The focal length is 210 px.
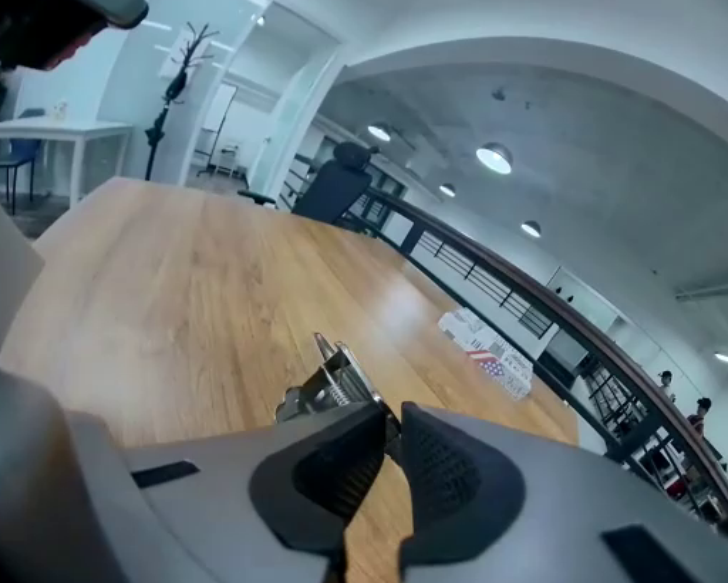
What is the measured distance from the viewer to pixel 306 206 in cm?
142.1

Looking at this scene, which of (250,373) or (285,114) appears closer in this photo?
(250,373)

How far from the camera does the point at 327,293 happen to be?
40.0cm

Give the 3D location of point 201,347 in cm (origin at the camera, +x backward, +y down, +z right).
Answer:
(-19.5, 5.5, -16.7)

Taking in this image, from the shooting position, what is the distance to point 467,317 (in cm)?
53.1

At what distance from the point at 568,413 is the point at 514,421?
33.6 cm

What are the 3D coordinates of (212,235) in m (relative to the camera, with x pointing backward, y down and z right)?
(-0.378, -0.108, -0.294)

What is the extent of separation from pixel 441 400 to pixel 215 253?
43.1cm

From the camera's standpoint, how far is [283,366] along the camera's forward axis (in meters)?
0.227

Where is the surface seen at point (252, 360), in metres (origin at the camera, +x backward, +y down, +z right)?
(-0.214, 0.071, -0.119)

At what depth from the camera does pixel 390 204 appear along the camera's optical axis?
1256 millimetres

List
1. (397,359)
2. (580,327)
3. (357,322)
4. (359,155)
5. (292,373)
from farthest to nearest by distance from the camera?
(359,155), (580,327), (357,322), (397,359), (292,373)

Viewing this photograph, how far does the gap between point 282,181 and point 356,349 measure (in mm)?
2878

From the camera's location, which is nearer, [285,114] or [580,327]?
[580,327]

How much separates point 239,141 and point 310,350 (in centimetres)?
645.4

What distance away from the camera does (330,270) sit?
0.487 meters

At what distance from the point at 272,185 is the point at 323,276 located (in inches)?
105.61

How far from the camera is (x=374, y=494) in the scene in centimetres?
14.9

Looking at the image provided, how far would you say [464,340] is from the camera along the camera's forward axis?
0.451 m

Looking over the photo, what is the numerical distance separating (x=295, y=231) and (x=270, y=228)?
78 mm

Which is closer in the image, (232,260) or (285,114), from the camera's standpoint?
(232,260)

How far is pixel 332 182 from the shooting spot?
1305 millimetres

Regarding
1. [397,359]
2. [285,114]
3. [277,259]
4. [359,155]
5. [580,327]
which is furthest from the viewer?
[285,114]
